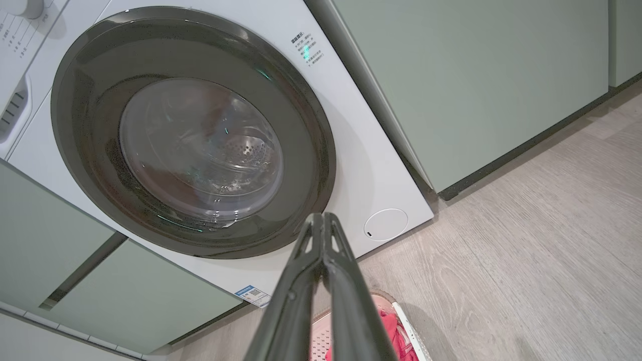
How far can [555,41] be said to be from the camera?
1.399ft

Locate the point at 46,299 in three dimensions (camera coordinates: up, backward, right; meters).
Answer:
(-0.354, -0.668, -0.795)

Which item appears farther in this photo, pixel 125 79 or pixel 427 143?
pixel 427 143

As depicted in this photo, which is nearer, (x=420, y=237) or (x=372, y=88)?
(x=372, y=88)

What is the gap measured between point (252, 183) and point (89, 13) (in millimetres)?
372

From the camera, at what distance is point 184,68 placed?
36.8cm

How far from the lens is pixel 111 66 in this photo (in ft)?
1.158

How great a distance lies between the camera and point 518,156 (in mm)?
609

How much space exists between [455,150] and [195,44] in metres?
0.519

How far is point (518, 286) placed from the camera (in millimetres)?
437

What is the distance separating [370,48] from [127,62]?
0.376 metres

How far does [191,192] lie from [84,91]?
0.831 ft

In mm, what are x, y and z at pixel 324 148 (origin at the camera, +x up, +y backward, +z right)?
(55, -444, 8)

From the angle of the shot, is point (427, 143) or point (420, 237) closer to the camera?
point (427, 143)

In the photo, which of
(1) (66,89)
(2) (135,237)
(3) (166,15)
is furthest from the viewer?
(2) (135,237)

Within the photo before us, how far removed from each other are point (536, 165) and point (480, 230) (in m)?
0.211

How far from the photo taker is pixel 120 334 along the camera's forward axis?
2.634 feet

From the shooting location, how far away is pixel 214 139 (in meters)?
0.475

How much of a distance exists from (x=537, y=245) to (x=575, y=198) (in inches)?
5.02

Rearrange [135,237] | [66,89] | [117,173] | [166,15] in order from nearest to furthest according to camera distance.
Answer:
[166,15], [66,89], [117,173], [135,237]

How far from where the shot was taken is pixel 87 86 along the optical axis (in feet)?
1.193

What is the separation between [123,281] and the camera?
665 mm

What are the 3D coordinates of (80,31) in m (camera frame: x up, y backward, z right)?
(0.221, -0.349, -0.360)
